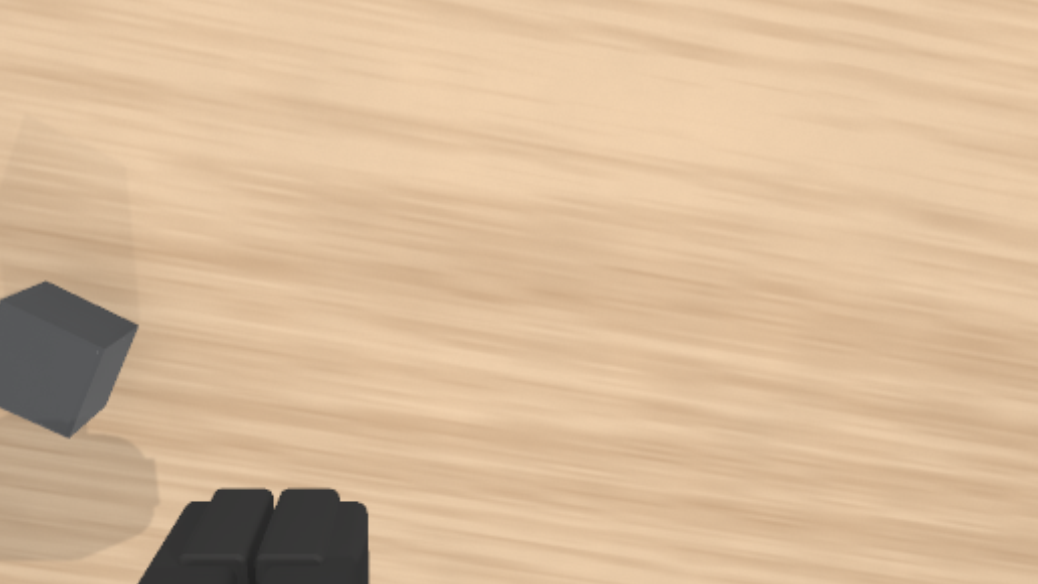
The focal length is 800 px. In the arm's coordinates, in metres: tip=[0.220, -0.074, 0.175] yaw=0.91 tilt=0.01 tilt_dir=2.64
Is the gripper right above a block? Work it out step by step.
Block: pixel (51, 357)
Spot straight below the gripper: (358, 322)
Error right in the image ≈ -0.087 m
Error up in the image ≈ -0.003 m
Image right, in the arm's axes = (cos(yaw), sin(yaw)) = (cos(0.91), sin(0.91)) = (0.614, 0.790)
Image up, in the arm's axes = (-sin(yaw), cos(yaw)) = (-0.790, 0.614)
Move = error right × image right + error up × image up = -0.087 × (0.614, 0.790) + (-0.003) × (-0.790, 0.614) = (-0.051, -0.071) m
Goal = tip + move = (0.220, -0.074) + (-0.051, -0.071) = (0.169, -0.145) m
Length of the move = √((-0.051)² + (-0.071)²) = 0.087 m
Lined up (within 0.02 m)? 0.087 ≥ 0.02, so no
